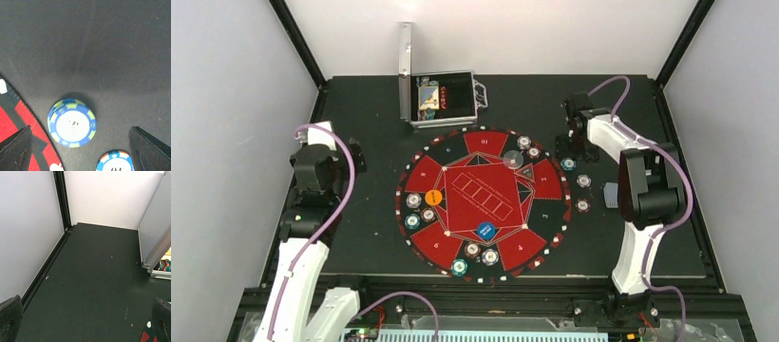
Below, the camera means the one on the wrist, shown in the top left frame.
Operator: The blue-and-green poker chip at (72, 123) closer than 0.0091 m to the fingertips? Return a boolean.
Robot: False
